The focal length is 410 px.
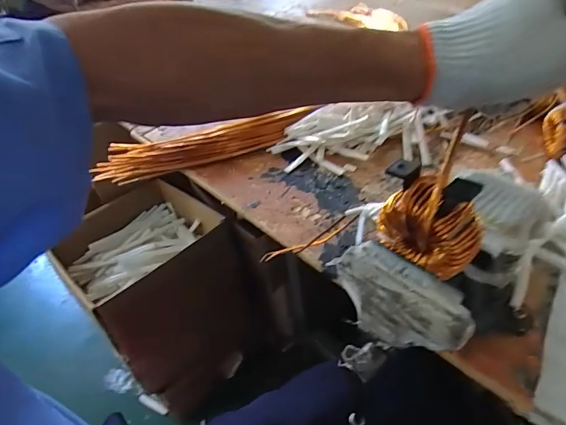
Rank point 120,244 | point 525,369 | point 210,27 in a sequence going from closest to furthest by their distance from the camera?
point 210,27
point 525,369
point 120,244

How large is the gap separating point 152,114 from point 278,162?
0.36 m

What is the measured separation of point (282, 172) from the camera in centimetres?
63.1

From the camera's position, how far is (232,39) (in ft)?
0.90

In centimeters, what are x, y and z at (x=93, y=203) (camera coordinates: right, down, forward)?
(-48.8, -2.3, 105.3)

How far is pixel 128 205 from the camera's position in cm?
110.1

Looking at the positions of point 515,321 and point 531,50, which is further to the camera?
point 515,321

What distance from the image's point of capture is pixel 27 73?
0.760ft

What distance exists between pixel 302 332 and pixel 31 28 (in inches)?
44.57

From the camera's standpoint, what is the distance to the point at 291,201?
586mm

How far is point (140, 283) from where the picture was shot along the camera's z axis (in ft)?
2.63

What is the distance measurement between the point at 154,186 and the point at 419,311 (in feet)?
3.06

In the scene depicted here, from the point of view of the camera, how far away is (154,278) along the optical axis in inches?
32.00

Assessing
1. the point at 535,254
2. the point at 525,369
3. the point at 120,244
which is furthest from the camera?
the point at 120,244

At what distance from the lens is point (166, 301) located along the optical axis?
2.848 feet

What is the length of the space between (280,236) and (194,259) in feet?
1.21

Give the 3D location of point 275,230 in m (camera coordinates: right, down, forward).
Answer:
(-0.010, 0.024, 0.553)

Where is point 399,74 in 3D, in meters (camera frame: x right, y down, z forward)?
(0.078, -0.093, 0.274)

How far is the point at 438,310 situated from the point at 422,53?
0.572 ft

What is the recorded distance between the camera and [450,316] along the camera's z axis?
282mm

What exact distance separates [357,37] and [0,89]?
0.21 meters

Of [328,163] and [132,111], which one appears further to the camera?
[328,163]
